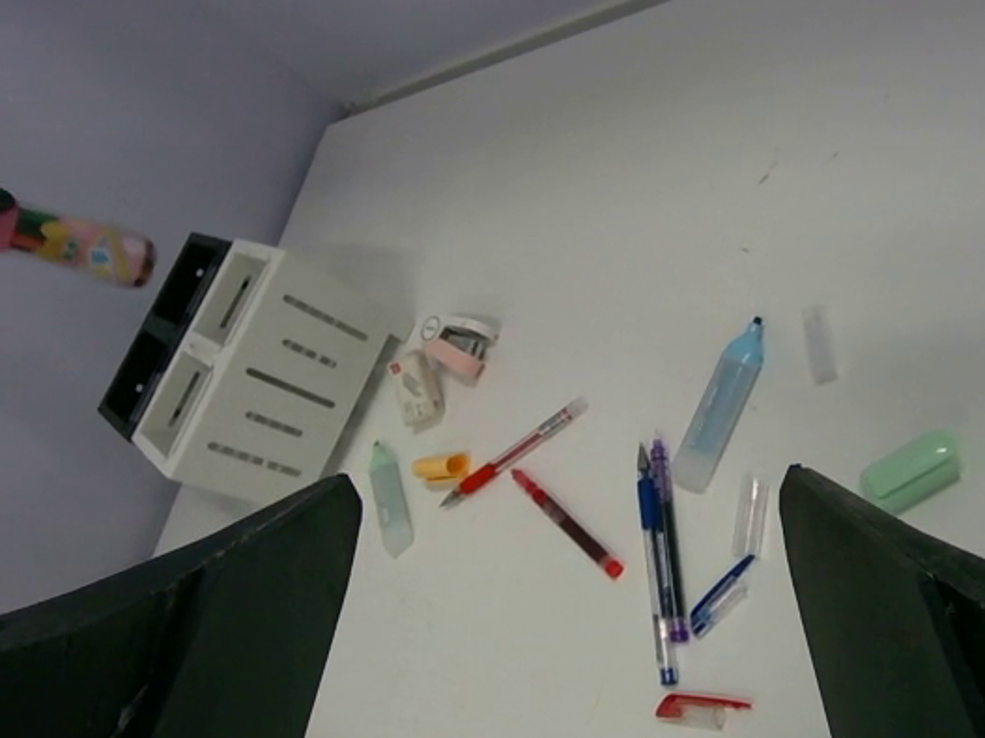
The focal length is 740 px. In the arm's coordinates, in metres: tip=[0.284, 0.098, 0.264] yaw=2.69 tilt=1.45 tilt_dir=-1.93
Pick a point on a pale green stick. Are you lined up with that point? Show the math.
Pale green stick: pixel (387, 499)
Spot straight below the gripper: (913, 668)
Gap right in the image ≈ -0.351 m
Gap up in the image ≈ 0.162 m
Image right, in the arm's axes = (cos(yaw), sin(yaw)) = (cos(2.69), sin(2.69)) = (-0.900, 0.436)
Image up, in the arm's axes = (-sin(yaw), cos(yaw)) = (-0.436, -0.900)
Move = gap right × image right + gap up × image up = -0.351 × (-0.900, 0.436) + 0.162 × (-0.436, -0.900) = (0.245, -0.299) m
Target = tip + move = (0.284, 0.098) + (0.245, -0.299) = (0.529, -0.201) m
Distance to move = √(0.245² + (-0.299)²) = 0.387 m
Lined up (within 0.02 m)? 0.387 ≥ 0.02, so no
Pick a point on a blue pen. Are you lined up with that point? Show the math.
Blue pen: pixel (651, 574)
Spot straight below the gripper: (913, 668)
Gap right in the image ≈ -0.125 m
Gap up in the image ≈ 0.063 m
Image right, in the arm's axes = (cos(yaw), sin(yaw)) = (cos(2.69), sin(2.69)) = (-0.900, 0.436)
Image up, in the arm's axes = (-sin(yaw), cos(yaw)) = (-0.436, -0.900)
Move = gap right × image right + gap up × image up = -0.125 × (-0.900, 0.436) + 0.063 × (-0.436, -0.900) = (0.085, -0.111) m
Target = tip + move = (0.284, 0.098) + (0.085, -0.111) = (0.369, -0.013) m
Distance to move = √(0.085² + (-0.111)²) = 0.140 m
Lined up (within 0.02 m)? 0.140 ≥ 0.02, so no
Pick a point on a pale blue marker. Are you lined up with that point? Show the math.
Pale blue marker: pixel (720, 406)
Spot straight below the gripper: (913, 668)
Gap right in the image ≈ -0.068 m
Gap up in the image ≈ 0.146 m
Image right, in the arm's axes = (cos(yaw), sin(yaw)) = (cos(2.69), sin(2.69)) = (-0.900, 0.436)
Image up, in the arm's axes = (-sin(yaw), cos(yaw)) = (-0.436, -0.900)
Move = gap right × image right + gap up × image up = -0.068 × (-0.900, 0.436) + 0.146 × (-0.436, -0.900) = (-0.002, -0.161) m
Target = tip + move = (0.284, 0.098) + (-0.002, -0.161) = (0.282, -0.063) m
Distance to move = √((-0.002)² + (-0.161)²) = 0.161 m
Lined up (within 0.02 m)? 0.161 ≥ 0.02, so no
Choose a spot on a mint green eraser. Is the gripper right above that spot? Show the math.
Mint green eraser: pixel (909, 469)
Spot straight below the gripper: (913, 668)
Gap right in the image ≈ 0.021 m
Gap up in the image ≈ 0.080 m
Image right, in the arm's axes = (cos(yaw), sin(yaw)) = (cos(2.69), sin(2.69)) = (-0.900, 0.436)
Image up, in the arm's axes = (-sin(yaw), cos(yaw)) = (-0.436, -0.900)
Move = gap right × image right + gap up × image up = 0.021 × (-0.900, 0.436) + 0.080 × (-0.436, -0.900) = (-0.054, -0.063) m
Target = tip + move = (0.284, 0.098) + (-0.054, -0.063) = (0.230, 0.035) m
Distance to move = √((-0.054)² + (-0.063)²) = 0.083 m
Lined up (within 0.02 m)? 0.083 ≥ 0.02, so no
